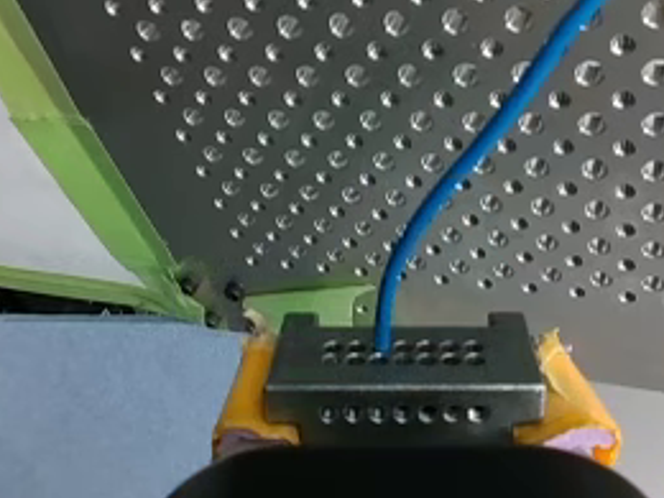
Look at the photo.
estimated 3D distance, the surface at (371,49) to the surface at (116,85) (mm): 119
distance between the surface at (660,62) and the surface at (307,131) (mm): 134
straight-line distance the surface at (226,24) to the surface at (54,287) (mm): 284
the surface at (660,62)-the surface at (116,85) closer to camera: surface at (660,62)
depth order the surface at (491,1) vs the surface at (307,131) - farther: surface at (307,131)
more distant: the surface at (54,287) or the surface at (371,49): surface at (54,287)
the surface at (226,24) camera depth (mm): 280
